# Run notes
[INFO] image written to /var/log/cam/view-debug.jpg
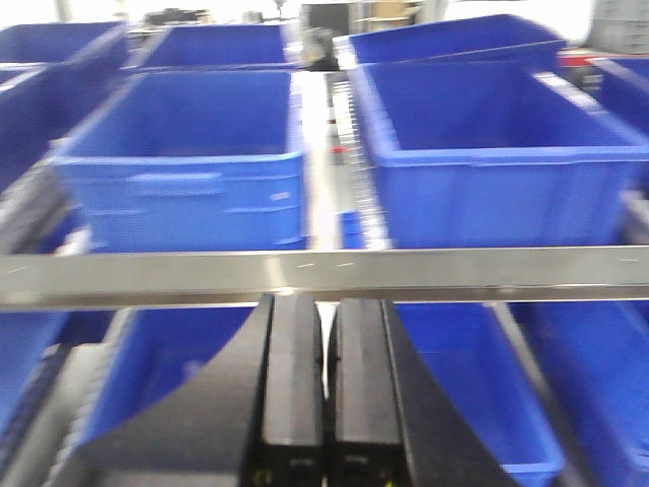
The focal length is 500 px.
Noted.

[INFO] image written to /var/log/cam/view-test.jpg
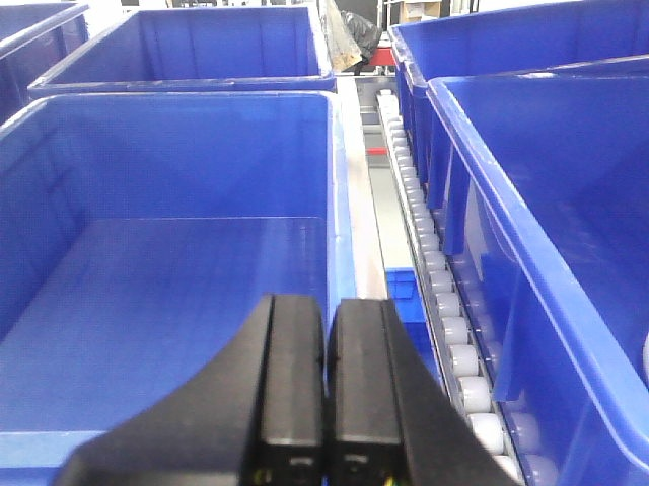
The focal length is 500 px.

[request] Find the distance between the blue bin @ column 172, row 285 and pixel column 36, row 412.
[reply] 16.9cm
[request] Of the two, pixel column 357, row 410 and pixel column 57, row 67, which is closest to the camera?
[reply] Pixel column 357, row 410
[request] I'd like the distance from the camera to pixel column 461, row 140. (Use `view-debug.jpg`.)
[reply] 108.7cm
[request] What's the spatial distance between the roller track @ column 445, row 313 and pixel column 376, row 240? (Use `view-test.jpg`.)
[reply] 10.2cm
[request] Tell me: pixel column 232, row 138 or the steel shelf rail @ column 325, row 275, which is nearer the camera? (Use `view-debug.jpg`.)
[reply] The steel shelf rail @ column 325, row 275
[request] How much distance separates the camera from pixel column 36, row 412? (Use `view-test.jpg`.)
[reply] 39.8cm
